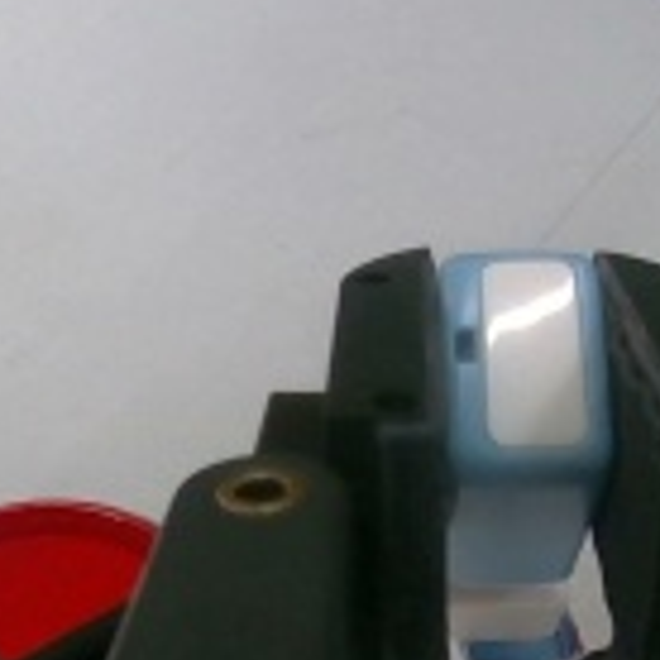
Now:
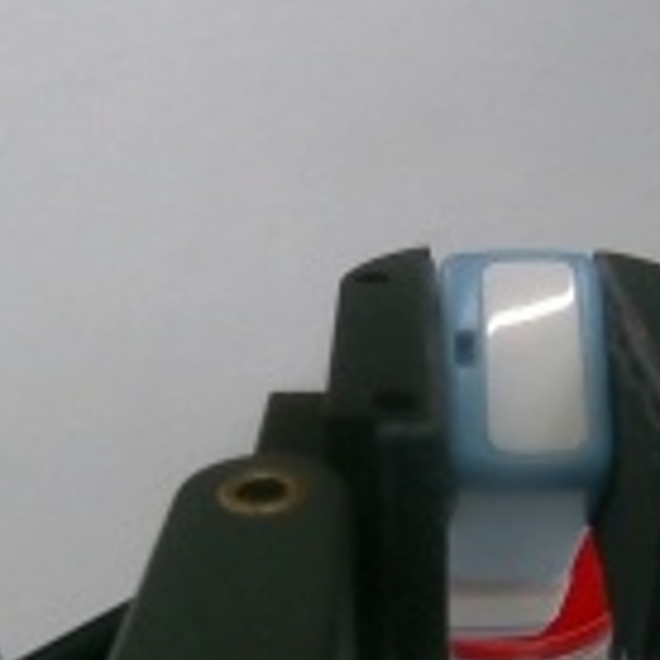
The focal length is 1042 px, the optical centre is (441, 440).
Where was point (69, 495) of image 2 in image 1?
out of view
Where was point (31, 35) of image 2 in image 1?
out of view
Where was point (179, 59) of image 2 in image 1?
out of view
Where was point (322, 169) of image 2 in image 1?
out of view
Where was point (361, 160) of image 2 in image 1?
out of view
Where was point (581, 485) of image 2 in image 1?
on the gripper
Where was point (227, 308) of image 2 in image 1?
out of view
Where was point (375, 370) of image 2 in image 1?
on the gripper
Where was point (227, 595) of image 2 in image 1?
on the gripper
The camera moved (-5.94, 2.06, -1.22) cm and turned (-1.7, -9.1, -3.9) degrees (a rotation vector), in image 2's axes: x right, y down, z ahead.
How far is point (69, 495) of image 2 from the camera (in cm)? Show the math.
Match in image 1: out of view, so can't triangulate
Depth: about 23.1 cm
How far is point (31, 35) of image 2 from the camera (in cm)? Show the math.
Match in image 1: out of view, so can't triangulate
Depth: about 32.6 cm
